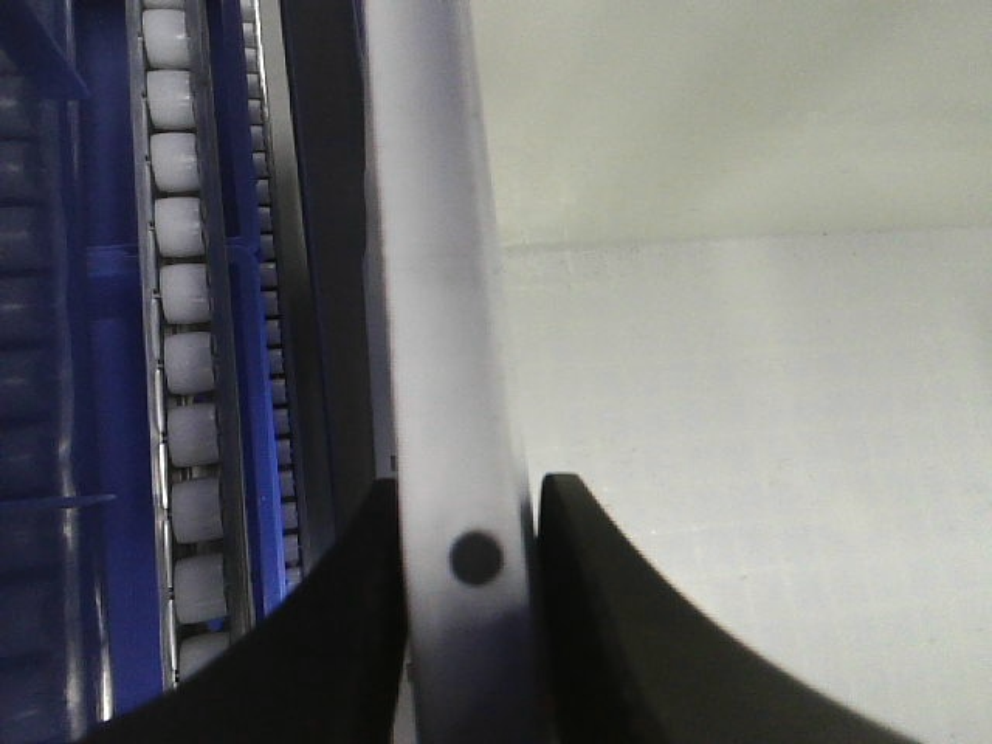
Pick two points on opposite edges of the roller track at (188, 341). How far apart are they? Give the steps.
Actual size ≈ 4.4 cm
Edge pixels: (146, 344), (233, 339)
Apparent size = √((233 - 146)² + (344 - 339)²) = 87 px
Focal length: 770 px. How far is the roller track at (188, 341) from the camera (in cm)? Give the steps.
Depth = focal length · actual size / apparent size = 770 · 4.4 / 87 = 38.9 cm
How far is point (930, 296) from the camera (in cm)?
34.8
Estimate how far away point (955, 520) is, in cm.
32.7
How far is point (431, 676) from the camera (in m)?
0.086
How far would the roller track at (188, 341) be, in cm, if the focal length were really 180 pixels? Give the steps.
Depth = focal length · actual size / apparent size = 180 · 4.4 / 87 = 9.1 cm
